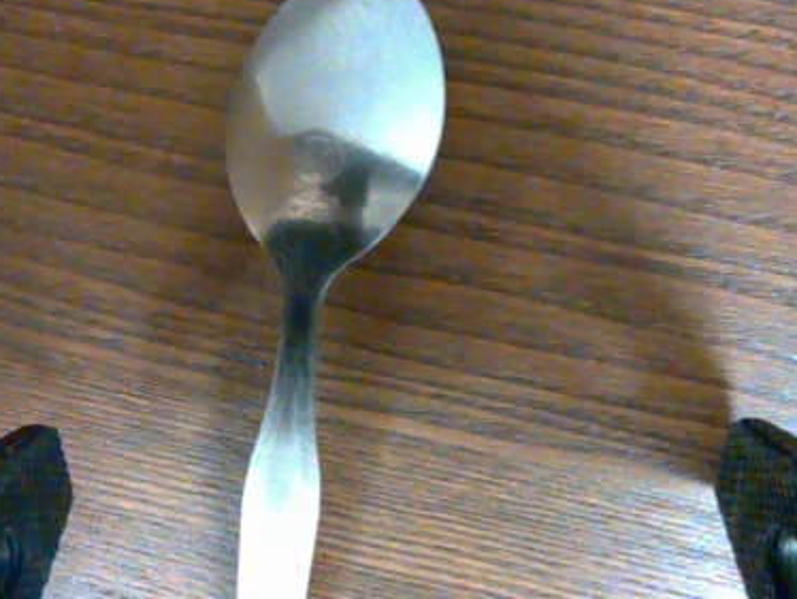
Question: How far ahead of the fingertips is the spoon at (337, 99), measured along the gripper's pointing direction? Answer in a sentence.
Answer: Depth-wise, along the approach, the spoon at (337, 99) lies in front of the fingers by 1.6 centimetres.

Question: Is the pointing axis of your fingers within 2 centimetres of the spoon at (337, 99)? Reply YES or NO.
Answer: NO.

